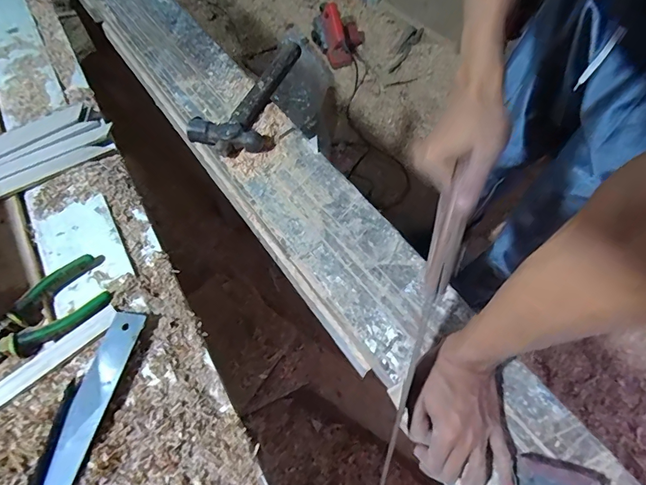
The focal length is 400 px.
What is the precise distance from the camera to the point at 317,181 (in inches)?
21.92

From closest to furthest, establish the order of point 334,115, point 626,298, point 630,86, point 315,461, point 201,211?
1. point 626,298
2. point 630,86
3. point 315,461
4. point 201,211
5. point 334,115

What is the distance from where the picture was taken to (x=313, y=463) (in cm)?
76.9

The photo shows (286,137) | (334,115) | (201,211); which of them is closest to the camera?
(286,137)

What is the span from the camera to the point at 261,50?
1509mm

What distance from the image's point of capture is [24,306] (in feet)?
1.446

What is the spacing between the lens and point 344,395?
0.864 m

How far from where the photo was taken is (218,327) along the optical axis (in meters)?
0.822

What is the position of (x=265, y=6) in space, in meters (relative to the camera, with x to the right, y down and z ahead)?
(-0.228, -0.941, 1.597)

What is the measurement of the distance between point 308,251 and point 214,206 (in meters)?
0.593

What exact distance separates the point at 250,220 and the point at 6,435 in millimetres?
343

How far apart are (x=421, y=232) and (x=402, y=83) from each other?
0.593m

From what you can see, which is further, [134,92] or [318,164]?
[134,92]

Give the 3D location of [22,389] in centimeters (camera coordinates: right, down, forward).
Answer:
(-30.1, 14.7, 40.1)

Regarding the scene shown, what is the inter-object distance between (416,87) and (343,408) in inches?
44.06

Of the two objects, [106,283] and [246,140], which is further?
[246,140]

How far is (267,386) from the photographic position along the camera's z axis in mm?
787

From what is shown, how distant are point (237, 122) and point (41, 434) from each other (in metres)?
0.421

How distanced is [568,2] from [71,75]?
2.472 ft

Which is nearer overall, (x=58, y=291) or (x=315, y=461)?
(x=58, y=291)

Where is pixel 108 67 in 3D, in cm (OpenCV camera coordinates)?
(-71.0, -57.8, 132.5)

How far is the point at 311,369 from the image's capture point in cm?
88.6

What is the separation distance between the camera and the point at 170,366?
0.432 meters
